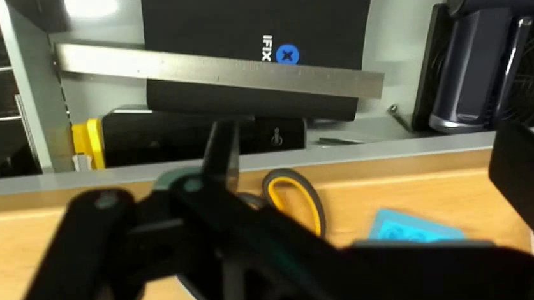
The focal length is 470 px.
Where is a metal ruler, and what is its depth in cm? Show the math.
Position in the image: (83, 59)
Opposite edges: (57, 56), (382, 86)
Size in the image = sqrt((382 - 57)^2 + (86 - 56)^2) = 326 px
True size ≈ 30.3 cm
Distance = focal length * true size / size in the image = 470 * 30.3 / 326 = 43.7 cm
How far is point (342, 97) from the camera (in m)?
0.431
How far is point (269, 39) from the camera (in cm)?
41.8
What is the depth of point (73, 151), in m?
0.471
